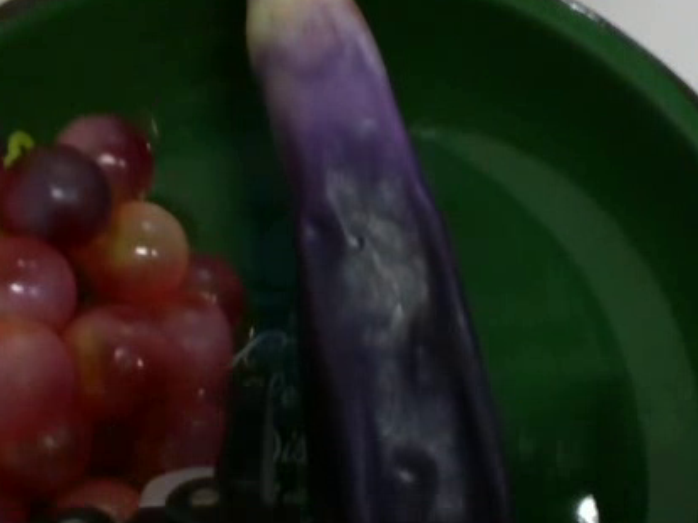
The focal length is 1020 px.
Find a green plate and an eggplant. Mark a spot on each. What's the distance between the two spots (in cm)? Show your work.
Green plate: at (612, 223), depth ~ 23.4 cm
Eggplant: at (361, 258), depth ~ 17.4 cm
Difference across the image ~ 6.0 cm
Depth difference = 23.4 - 17.4 = 6.0 cm
Straight-line distance = sqrt(difference across the image**2 + depth difference**2) = sqrt(6.0**2 + 6.0**2) = 8.5 cm
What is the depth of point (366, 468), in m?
0.168
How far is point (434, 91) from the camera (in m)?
0.232
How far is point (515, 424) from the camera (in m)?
0.235
